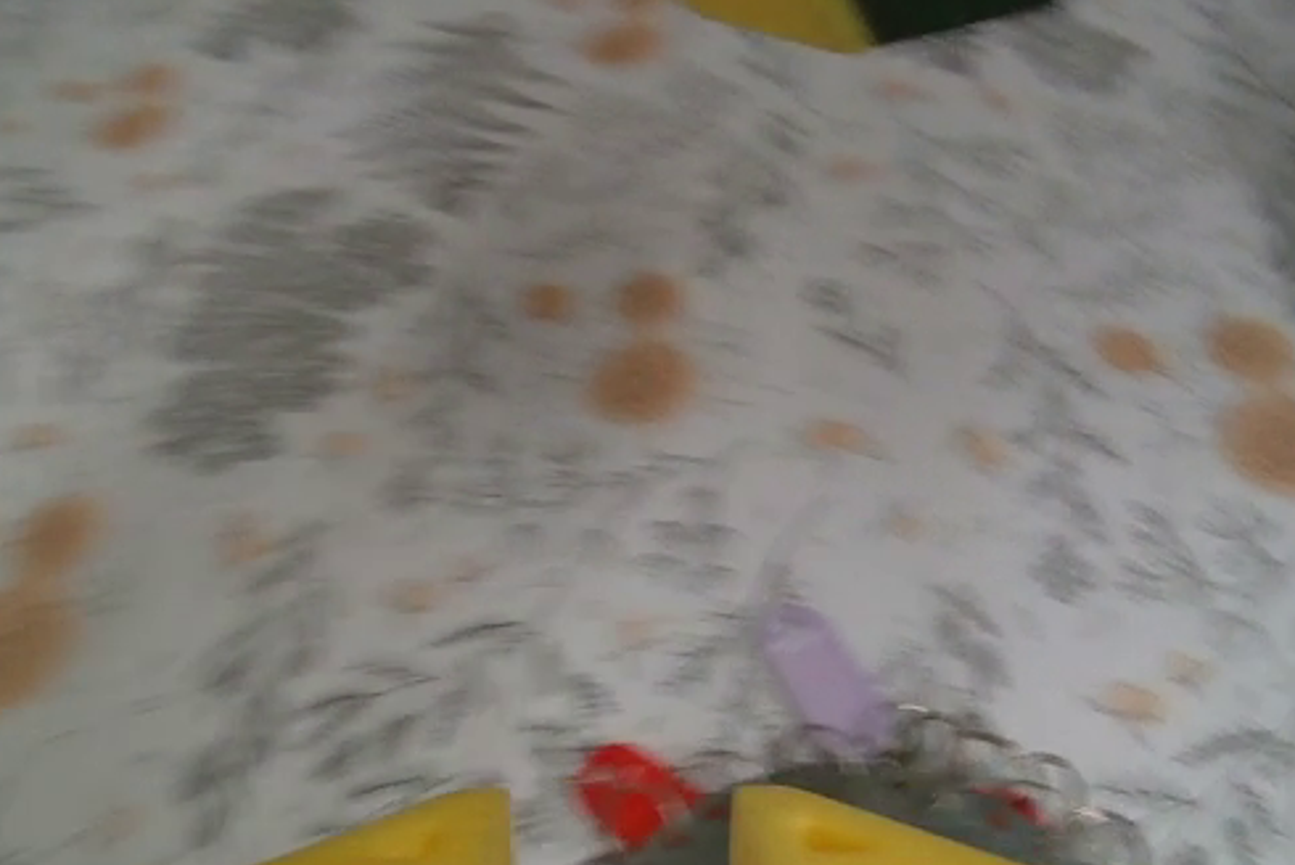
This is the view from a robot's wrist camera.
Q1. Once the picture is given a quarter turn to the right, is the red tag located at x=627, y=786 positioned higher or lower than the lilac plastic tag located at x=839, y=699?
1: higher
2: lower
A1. 1

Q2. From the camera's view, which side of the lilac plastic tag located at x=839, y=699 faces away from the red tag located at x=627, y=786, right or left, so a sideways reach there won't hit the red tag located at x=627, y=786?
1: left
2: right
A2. 2

